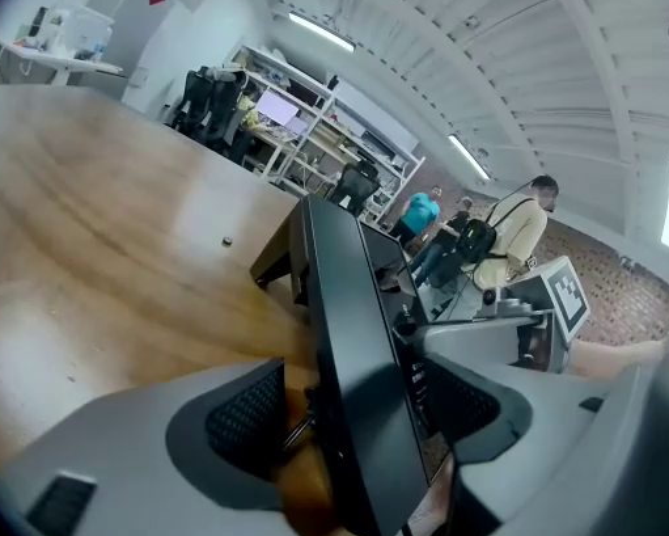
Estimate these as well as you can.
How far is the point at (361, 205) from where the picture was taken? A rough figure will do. 8 feet
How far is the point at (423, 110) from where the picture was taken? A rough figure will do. 9 feet
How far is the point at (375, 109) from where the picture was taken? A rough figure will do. 13 feet
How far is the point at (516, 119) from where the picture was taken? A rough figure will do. 5 feet
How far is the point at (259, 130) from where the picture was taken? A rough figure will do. 7 feet
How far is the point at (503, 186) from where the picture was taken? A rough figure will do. 10 feet
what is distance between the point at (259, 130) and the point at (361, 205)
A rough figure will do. 5 feet
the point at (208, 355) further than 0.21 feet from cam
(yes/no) yes
